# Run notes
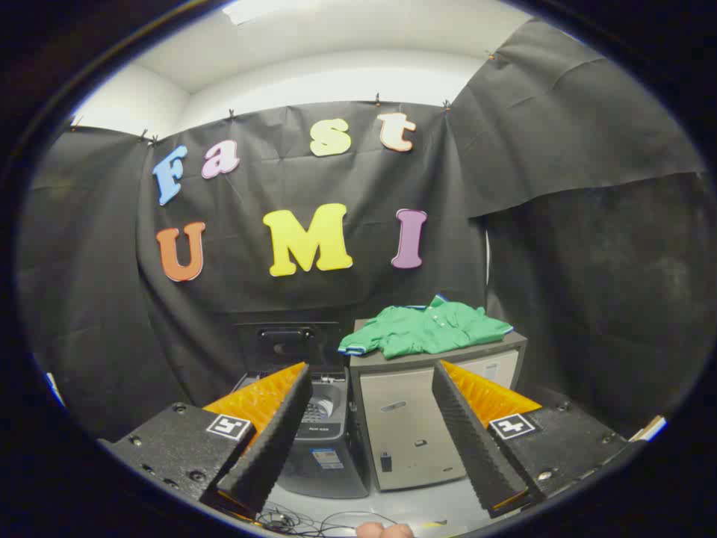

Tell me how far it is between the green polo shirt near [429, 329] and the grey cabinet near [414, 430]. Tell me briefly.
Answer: Roughly 288mm.
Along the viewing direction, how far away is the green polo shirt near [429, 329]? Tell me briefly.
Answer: Maybe 520mm.
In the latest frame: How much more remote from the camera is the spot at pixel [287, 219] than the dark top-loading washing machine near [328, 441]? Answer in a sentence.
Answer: The spot at pixel [287, 219] is 547mm farther back.
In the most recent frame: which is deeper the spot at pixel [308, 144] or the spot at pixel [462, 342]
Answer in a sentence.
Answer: The spot at pixel [308, 144] is the farther one.
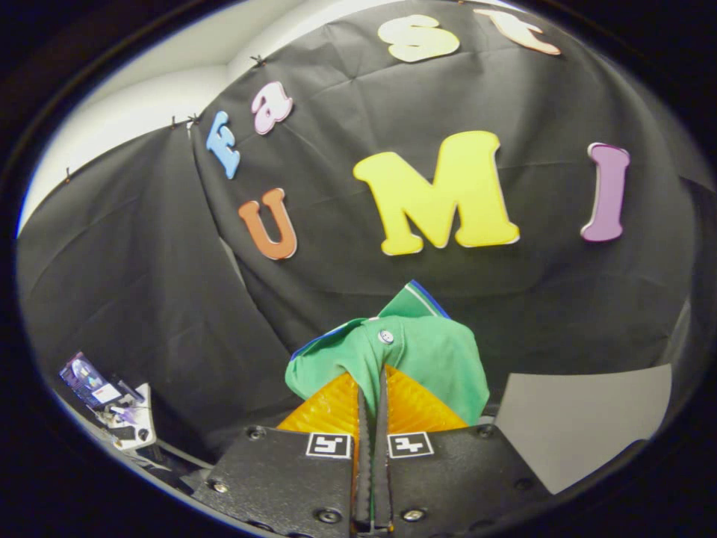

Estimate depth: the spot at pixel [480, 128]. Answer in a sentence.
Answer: Its depth is about 380mm.
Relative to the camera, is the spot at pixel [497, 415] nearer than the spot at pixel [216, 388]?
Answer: Yep.
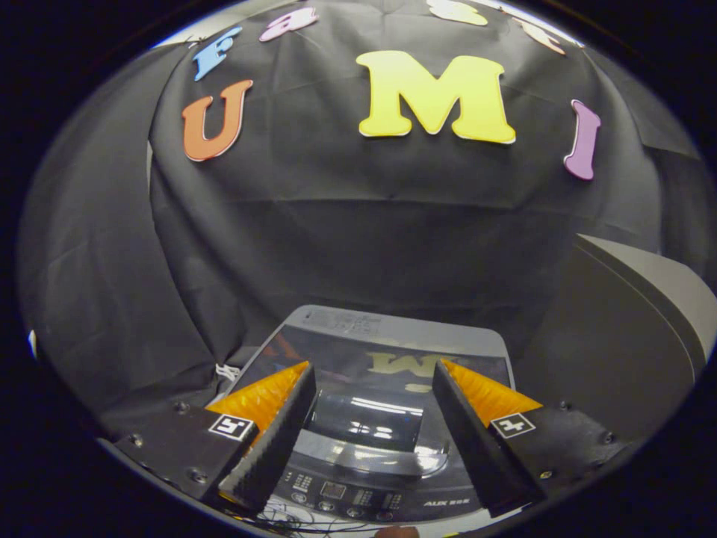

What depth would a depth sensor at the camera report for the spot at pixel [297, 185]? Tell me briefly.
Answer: Roughly 564mm from the viewpoint.
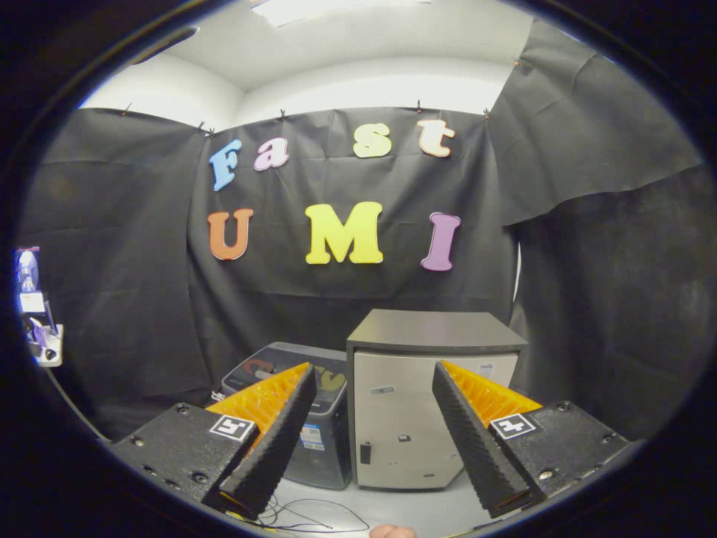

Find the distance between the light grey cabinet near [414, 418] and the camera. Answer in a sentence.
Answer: It's 439mm away.
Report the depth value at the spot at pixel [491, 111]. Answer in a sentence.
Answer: It's about 848mm away.
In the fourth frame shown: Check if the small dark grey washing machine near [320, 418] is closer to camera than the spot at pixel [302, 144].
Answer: Yep.
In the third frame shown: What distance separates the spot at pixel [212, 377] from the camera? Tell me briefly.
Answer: Depth: 830mm.
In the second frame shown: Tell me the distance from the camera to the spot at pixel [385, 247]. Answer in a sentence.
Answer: I'd say 664mm.
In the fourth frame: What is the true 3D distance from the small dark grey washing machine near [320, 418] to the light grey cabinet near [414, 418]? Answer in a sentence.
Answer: It comes to 243mm.
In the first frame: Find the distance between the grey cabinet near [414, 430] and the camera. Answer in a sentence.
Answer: Its depth is about 415mm.
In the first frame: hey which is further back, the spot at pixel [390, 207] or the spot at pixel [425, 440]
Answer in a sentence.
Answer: That's the spot at pixel [390, 207].
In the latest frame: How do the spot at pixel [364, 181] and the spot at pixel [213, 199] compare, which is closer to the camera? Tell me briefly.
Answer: The spot at pixel [364, 181], by the look of it.
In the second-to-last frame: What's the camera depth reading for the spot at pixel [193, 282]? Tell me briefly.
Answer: Looks like 807mm.
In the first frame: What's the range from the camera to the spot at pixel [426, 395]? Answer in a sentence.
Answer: It's roughly 406mm from the lens.
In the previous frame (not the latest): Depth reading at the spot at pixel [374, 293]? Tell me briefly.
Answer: Roughly 677mm.
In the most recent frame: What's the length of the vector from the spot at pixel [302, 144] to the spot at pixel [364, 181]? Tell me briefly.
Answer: 478mm or so.
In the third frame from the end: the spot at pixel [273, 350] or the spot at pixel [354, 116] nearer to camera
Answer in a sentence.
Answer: The nearer one is the spot at pixel [354, 116].
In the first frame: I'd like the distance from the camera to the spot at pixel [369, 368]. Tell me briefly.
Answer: About 394mm from the camera.
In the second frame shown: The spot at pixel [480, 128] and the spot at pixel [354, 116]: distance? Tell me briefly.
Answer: Somewhere around 318mm.
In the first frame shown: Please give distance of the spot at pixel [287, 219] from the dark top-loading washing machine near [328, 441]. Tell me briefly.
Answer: Somewhere around 930mm.
